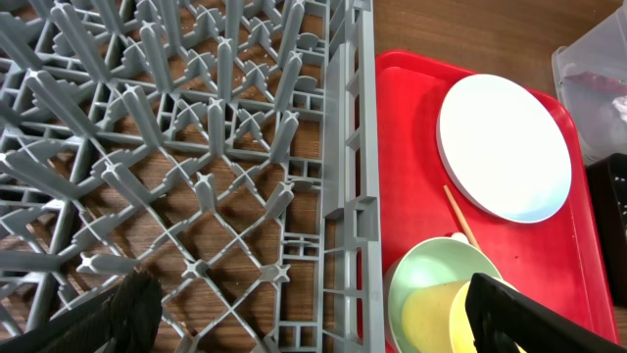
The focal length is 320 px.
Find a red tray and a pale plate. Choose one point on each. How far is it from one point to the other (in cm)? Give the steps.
Red tray: pixel (545, 253), depth ≈ 35.9 cm
Pale plate: pixel (502, 143), depth ≈ 38.6 cm
Gap across the image ≈ 13.2 cm
Depth gap = 38.6 − 35.9 = 2.7 cm
Distance = √(gap across the image² + depth gap²) = √(13.2² + 2.7²) = 13.5 cm
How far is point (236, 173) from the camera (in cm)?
27.9
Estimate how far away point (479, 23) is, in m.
0.45
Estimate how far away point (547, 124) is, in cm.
39.7
